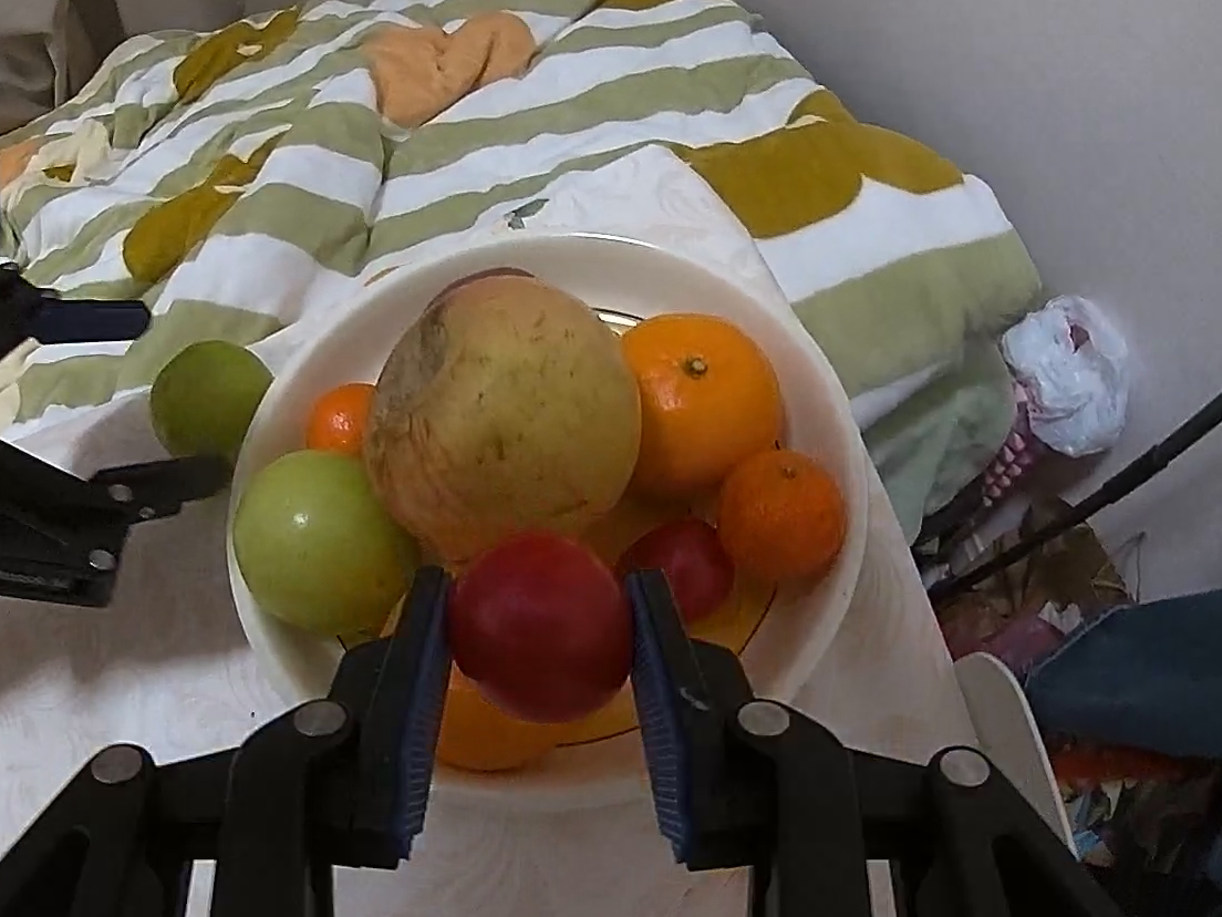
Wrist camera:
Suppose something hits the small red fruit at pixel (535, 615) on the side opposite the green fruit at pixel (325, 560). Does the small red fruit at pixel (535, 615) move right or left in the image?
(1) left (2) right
1

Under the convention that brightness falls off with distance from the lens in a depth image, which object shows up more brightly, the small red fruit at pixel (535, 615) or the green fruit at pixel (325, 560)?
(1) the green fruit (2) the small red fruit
2

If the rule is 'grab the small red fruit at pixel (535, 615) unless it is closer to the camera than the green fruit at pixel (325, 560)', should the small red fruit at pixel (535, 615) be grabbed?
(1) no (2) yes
1

